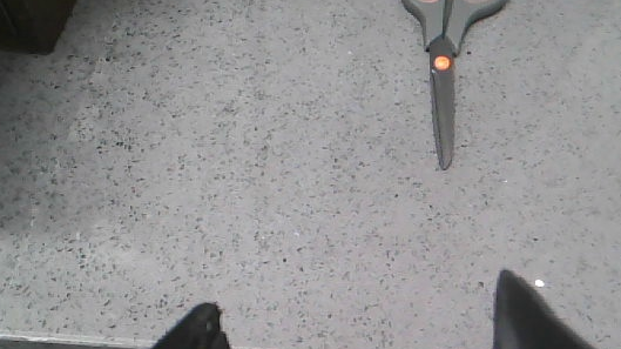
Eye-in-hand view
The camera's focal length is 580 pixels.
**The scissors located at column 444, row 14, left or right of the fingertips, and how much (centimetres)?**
5.9 right

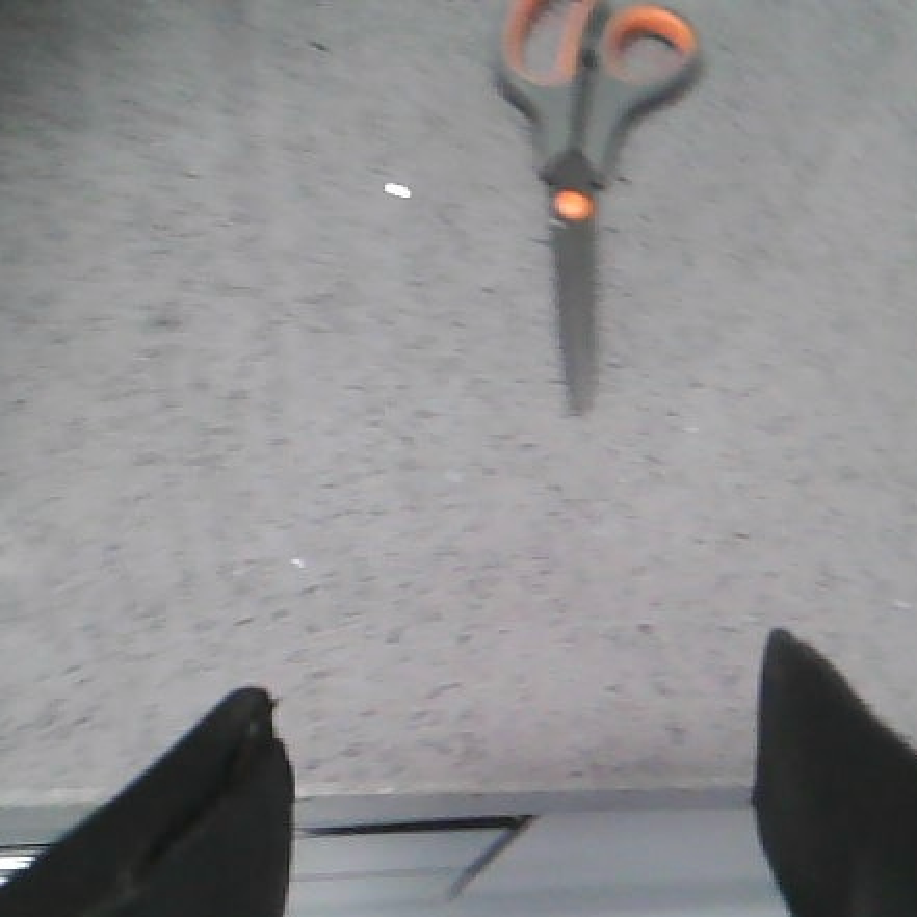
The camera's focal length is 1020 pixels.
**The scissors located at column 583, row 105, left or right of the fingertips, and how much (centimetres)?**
2.2 right

